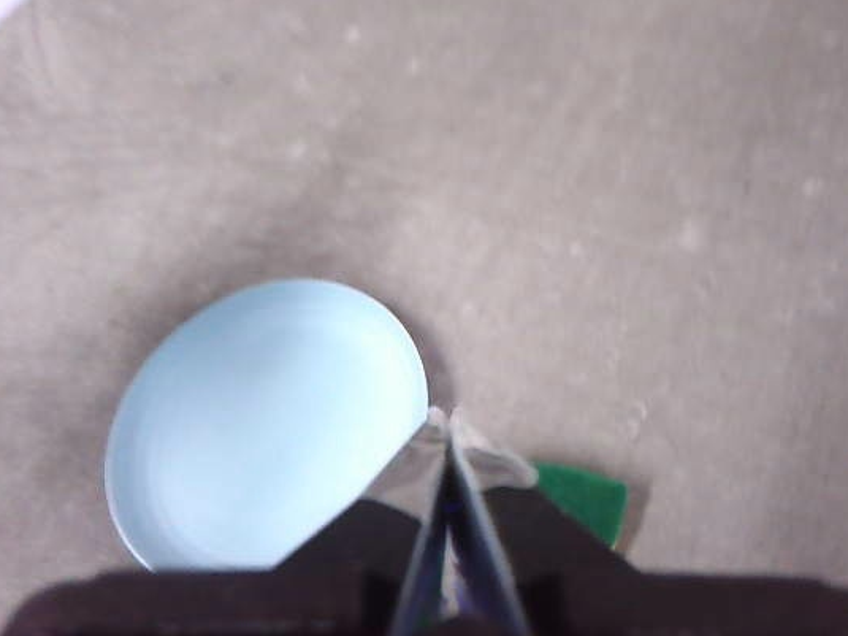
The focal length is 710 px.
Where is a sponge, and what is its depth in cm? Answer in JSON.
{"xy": [584, 500], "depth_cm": 36.3}
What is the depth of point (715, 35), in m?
0.582
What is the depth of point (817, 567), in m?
0.359
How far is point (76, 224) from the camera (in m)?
0.591
